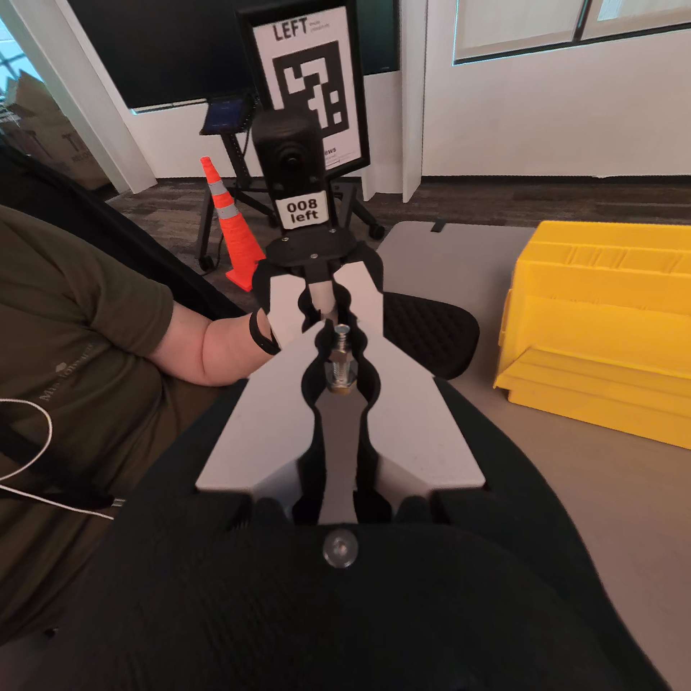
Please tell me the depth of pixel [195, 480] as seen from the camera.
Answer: Approximately 6.5 centimetres.
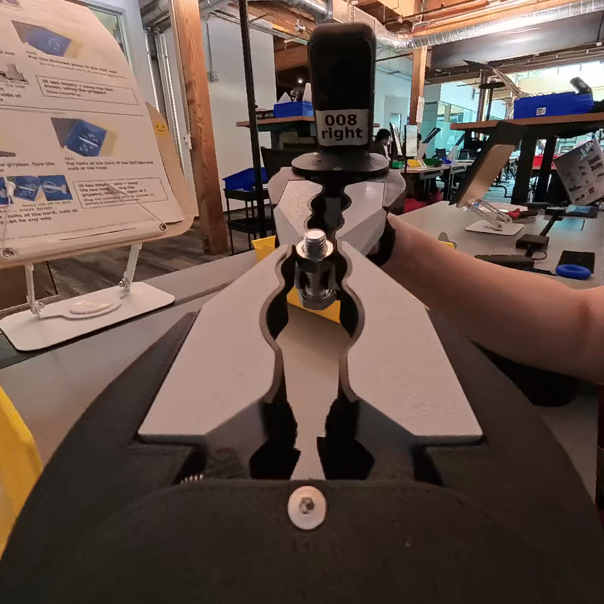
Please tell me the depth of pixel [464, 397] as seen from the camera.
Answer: Approximately 7.1 centimetres.
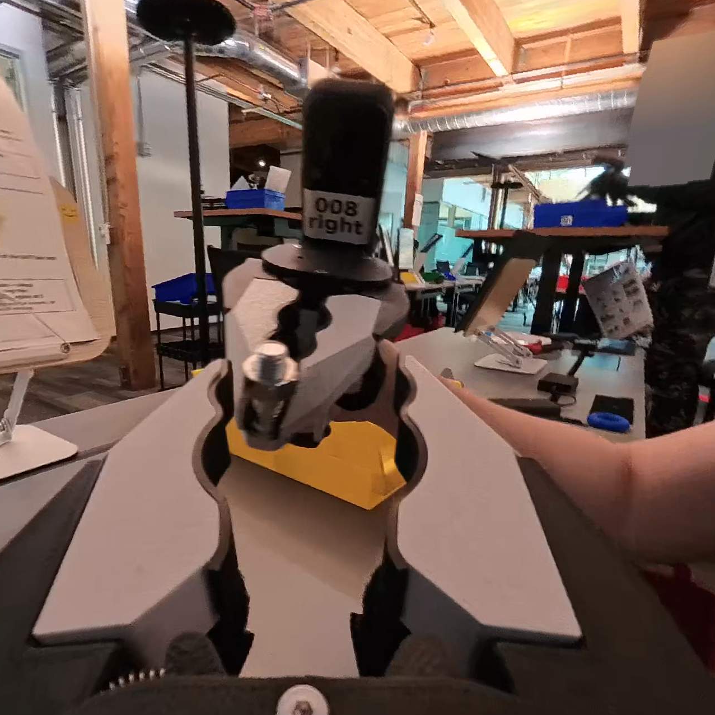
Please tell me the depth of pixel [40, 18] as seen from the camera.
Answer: Approximately 355.8 centimetres.
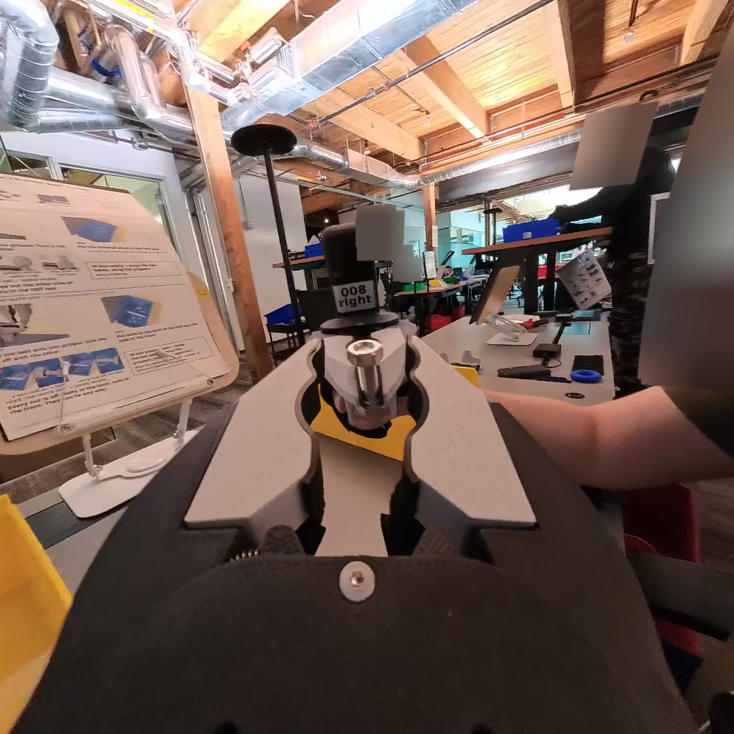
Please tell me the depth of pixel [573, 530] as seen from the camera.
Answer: Approximately 6.1 centimetres.
